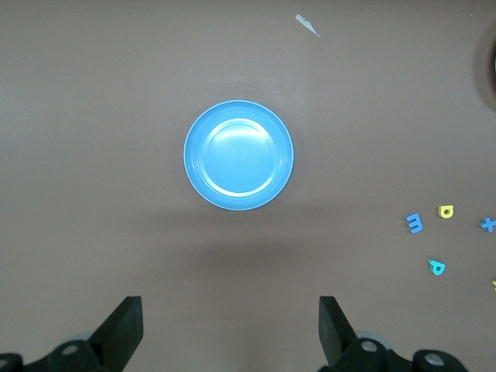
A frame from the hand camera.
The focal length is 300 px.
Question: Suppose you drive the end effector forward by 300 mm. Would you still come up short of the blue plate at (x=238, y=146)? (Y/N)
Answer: Y

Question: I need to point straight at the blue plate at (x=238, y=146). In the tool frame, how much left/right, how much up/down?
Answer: left by 13 mm, then up by 106 mm

